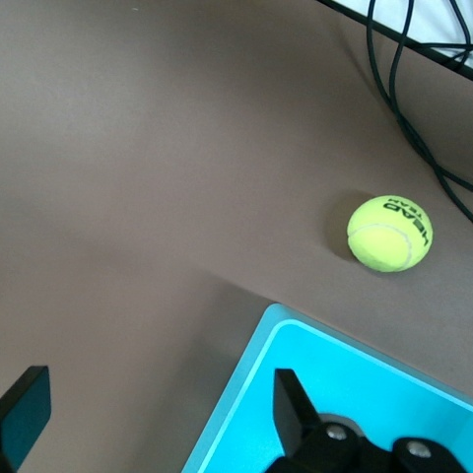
Find the gripper displacement, left-right and up-down in the camera view, that aligns it with the ball. Answer: right by 17.3 centimetres and up by 4.8 centimetres
Suppose you drive the end effector forward by 7 centimetres. Would you still come up short of the ball? (yes/no) Answer: yes
